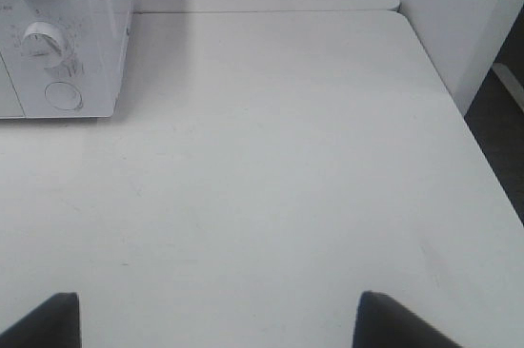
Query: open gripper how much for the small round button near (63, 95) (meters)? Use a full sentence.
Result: A gripper closing on the small round button near (63, 95) needs an opening of about 0.035 m.
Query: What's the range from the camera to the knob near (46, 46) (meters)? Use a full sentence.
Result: In this image, the depth of the knob near (46, 46) is roughly 0.425 m.
